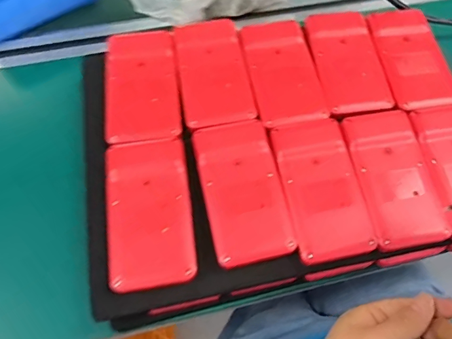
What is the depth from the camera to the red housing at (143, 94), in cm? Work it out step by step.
Opposite edges: (142, 32), (142, 141)
True size across the line of sight ~ 9.8 cm
Apparent size = 141 - 32 = 109 px
Focal length ~ 430 px
Distance = focal length * true size / apparent size = 430 * 9.8 / 109 = 38.7 cm
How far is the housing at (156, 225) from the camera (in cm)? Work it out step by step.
Opposite edges: (137, 143), (152, 288)
True size across the line of sight ~ 11.5 cm
Apparent size = sqrt((152 - 137)**2 + (288 - 143)**2) = 146 px
Distance = focal length * true size / apparent size = 430 * 11.5 / 146 = 33.9 cm
